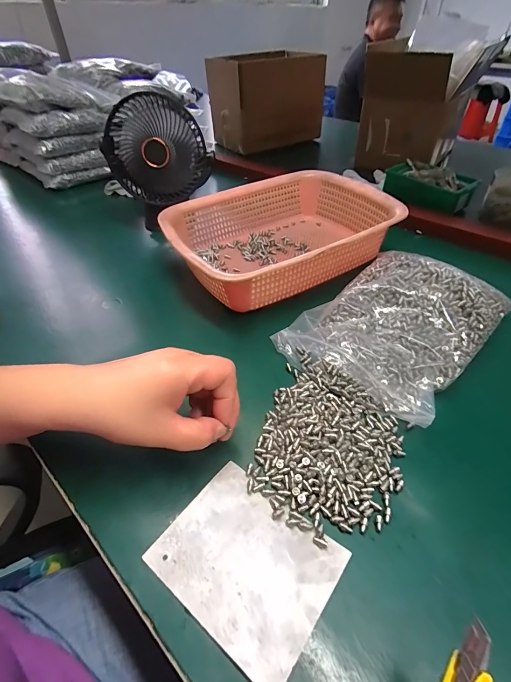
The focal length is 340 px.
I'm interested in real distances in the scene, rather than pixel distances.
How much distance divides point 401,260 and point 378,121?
536 mm

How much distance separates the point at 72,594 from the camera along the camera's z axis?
0.37 m

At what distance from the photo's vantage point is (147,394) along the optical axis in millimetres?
223

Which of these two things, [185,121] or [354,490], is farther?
[185,121]

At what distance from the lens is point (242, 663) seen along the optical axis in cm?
18.8

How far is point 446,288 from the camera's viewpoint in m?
0.36

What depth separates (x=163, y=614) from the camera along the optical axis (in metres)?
0.21

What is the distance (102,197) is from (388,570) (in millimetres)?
857

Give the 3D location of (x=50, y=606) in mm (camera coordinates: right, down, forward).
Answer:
(-213, 276, 358)

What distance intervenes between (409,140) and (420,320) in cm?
63.5

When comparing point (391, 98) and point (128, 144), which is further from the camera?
point (391, 98)

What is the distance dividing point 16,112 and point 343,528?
917 mm

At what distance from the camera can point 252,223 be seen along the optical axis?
0.56 meters

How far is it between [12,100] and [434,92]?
2.641ft

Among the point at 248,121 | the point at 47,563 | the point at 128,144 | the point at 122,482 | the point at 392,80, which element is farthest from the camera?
the point at 248,121

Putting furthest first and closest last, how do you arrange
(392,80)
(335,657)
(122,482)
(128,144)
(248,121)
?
1. (248,121)
2. (392,80)
3. (128,144)
4. (122,482)
5. (335,657)

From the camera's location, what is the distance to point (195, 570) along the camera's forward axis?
0.23m

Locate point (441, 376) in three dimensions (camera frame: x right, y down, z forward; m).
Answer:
(0.177, 0.034, 0.323)

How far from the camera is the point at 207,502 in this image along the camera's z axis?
0.26m

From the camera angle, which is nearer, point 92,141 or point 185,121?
point 185,121

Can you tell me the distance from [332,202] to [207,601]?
53.6 cm

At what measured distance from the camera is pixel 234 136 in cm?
104.4

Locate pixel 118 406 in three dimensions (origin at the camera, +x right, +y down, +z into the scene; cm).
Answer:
(-8.7, 4.2, 21.8)
